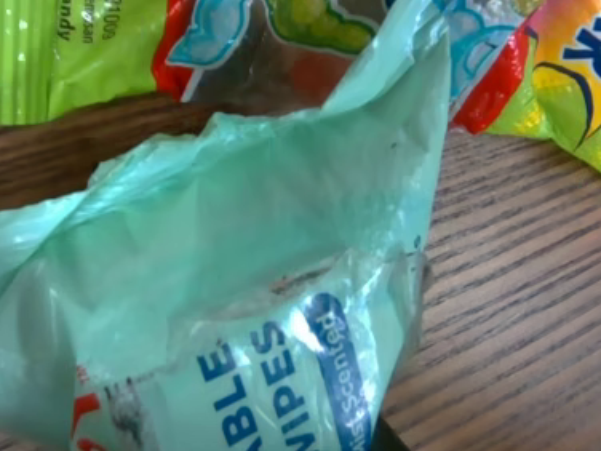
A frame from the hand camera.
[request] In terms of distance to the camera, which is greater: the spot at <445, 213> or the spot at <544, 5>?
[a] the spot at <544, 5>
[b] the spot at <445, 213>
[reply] b
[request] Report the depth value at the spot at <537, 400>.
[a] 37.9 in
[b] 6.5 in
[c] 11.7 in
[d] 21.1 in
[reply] b
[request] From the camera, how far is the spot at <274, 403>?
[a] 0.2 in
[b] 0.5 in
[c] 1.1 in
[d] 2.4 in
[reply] d
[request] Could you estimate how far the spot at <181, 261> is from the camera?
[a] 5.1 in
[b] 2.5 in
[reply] b
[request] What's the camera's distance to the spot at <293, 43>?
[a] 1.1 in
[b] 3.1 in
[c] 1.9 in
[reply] b
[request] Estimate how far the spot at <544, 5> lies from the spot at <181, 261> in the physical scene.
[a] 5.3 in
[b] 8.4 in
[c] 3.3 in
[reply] c
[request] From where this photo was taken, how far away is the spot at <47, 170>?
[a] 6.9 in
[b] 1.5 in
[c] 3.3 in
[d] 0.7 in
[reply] c
